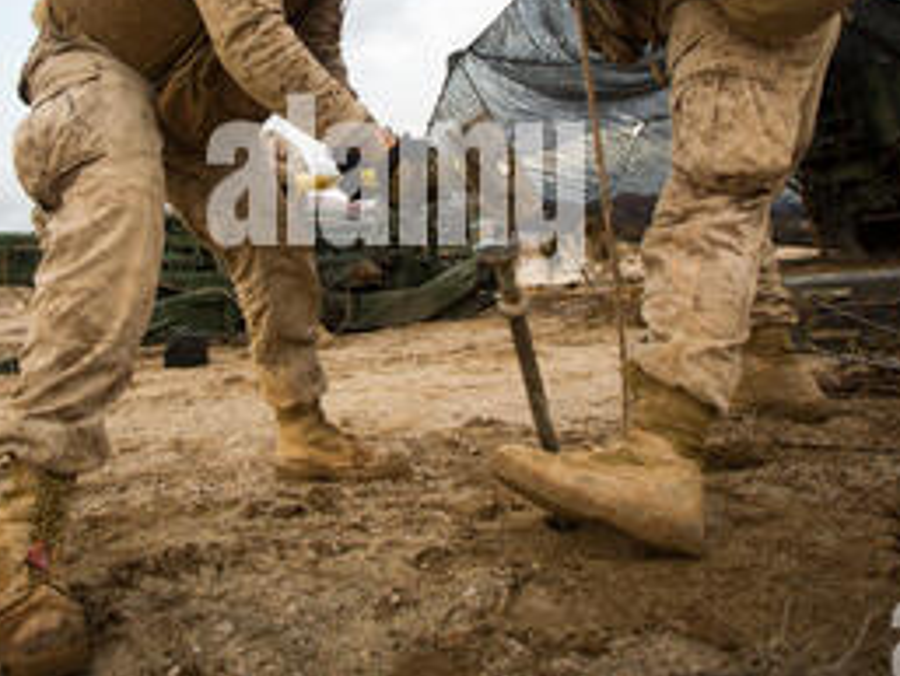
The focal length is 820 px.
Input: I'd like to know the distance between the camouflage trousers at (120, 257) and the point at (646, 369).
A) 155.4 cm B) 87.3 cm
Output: B
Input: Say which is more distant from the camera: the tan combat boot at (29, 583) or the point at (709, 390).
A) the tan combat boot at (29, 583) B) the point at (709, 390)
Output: B
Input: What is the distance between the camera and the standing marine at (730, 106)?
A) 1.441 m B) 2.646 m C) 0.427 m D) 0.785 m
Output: A
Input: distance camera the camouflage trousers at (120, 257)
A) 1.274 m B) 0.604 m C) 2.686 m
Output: A
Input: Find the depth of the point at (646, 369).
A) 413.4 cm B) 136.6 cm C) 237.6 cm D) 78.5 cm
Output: B
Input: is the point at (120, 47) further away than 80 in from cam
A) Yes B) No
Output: B
